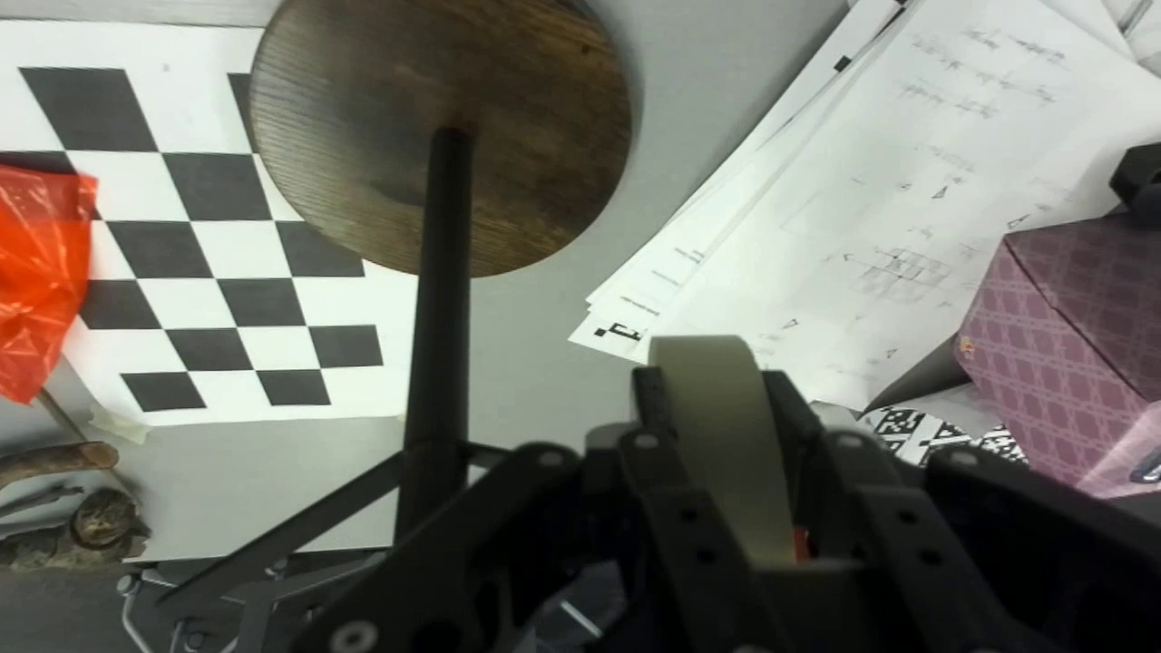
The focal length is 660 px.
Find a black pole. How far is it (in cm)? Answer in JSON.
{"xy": [433, 482], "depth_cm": 17.7}
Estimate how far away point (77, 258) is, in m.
0.342
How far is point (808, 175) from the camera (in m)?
0.350
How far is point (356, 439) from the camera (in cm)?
49.7
